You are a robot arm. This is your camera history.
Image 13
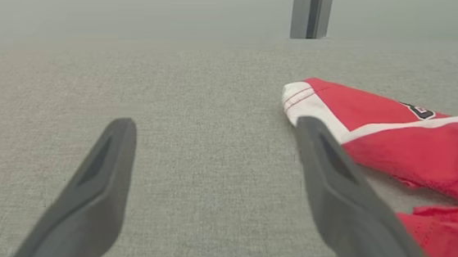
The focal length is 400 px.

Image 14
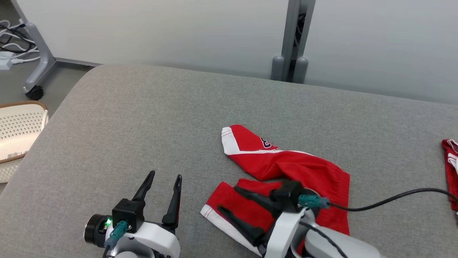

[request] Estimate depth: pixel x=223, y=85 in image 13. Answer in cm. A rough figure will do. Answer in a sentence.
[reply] Its depth is about 35 cm.
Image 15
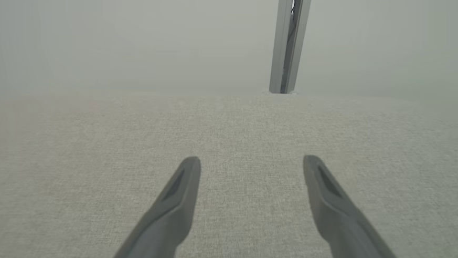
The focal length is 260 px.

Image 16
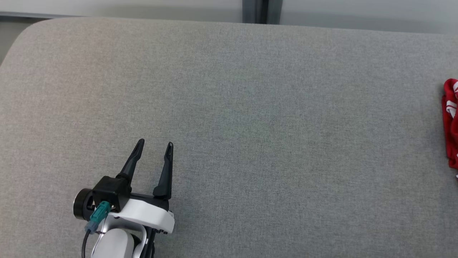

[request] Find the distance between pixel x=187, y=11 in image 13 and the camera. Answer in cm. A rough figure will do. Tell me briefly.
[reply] Approximately 70 cm.
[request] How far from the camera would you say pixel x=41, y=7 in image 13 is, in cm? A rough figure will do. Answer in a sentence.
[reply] It's roughly 69 cm from the lens.
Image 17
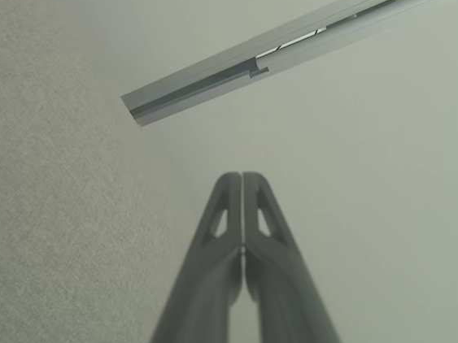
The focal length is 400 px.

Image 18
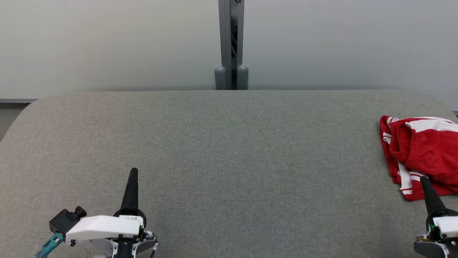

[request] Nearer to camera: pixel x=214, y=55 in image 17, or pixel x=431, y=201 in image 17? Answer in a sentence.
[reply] I'd say pixel x=214, y=55 in image 17.
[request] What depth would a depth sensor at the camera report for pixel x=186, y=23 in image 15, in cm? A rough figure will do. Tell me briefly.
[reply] About 58 cm from the camera.
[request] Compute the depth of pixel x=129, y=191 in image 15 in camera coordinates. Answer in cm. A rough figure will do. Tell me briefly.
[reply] 21 cm, roughly.
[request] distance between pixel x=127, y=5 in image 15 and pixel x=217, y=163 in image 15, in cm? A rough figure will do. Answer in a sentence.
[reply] It's about 48 cm.
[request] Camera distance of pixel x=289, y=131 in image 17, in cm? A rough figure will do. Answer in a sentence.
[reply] I'd estimate 65 cm.
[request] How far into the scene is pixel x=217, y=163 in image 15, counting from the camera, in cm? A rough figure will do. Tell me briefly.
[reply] Around 23 cm.
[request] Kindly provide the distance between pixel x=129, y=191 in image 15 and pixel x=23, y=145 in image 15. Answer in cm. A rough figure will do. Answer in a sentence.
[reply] The distance is about 14 cm.
